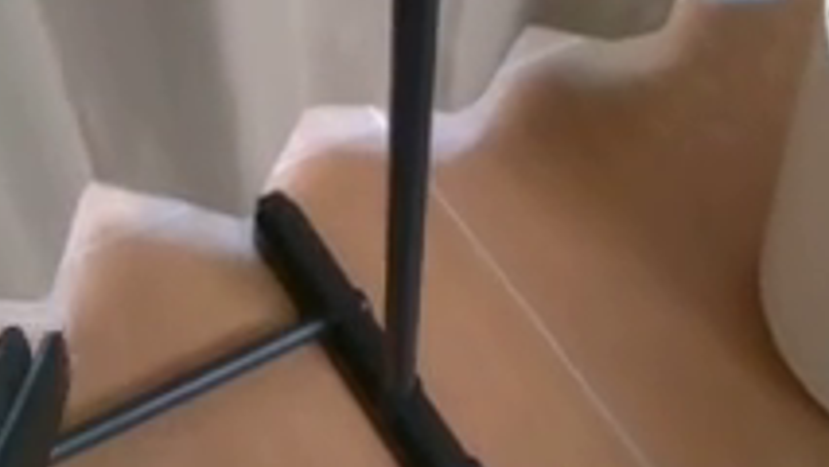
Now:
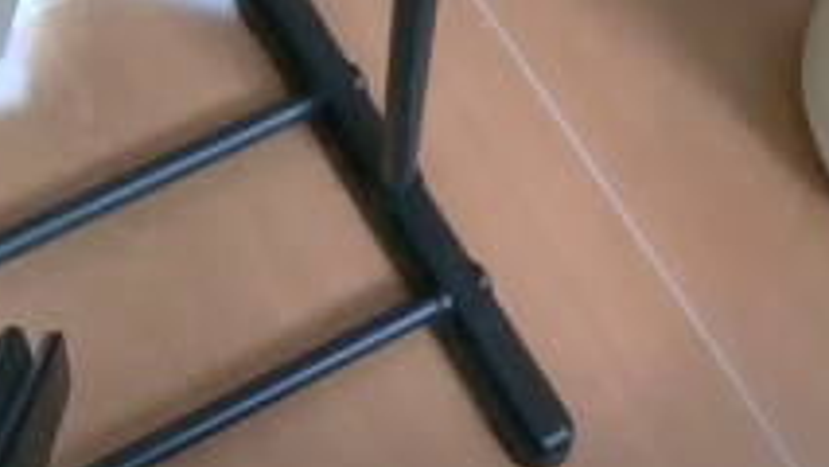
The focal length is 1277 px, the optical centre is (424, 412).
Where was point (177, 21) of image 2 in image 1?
[203, 263]
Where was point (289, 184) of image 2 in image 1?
[302, 396]
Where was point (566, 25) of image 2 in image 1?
[546, 253]
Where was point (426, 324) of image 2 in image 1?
out of view
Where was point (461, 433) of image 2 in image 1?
out of view
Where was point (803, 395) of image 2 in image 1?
out of view
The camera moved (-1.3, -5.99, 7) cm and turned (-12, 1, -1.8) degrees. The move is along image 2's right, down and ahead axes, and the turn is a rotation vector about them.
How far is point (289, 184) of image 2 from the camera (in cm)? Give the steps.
In image 1: (302, 396)
Lens distortion: small
Without the rotation = (302, 396) rotated by (12, -1, 1.8) degrees = (281, 119)
Shift in y = 119 - 184 = -65 px
Pixels from centre = 119 - 412 = -293 px
Depth = (focal length × move down - pixels from centre × move ahead) / shift = (1277 × (-5.99) - (-293) × 7) / (-65) = (-7649.23 - (-2051)) / (-65) = -5598.23 / (-65) = 86.1 cm
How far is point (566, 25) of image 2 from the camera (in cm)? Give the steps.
In image 1: (546, 253)
Lens distortion: small
Without the rotation = (546, 253) rotated by (12, -1, 1.8) degrees = (538, -26)
Shift in y = -26 - 25 = -51 px
Pixels from centre = -26 - 412 = -438 px
Depth = (focal length × move down - pixels from centre × move ahead) / shift = (1277 × (-5.99) - (-438) × 7) / (-51) = (-7649.23 - (-3066)) / (-51) = -4583.23 / (-51) = 89.9 cm
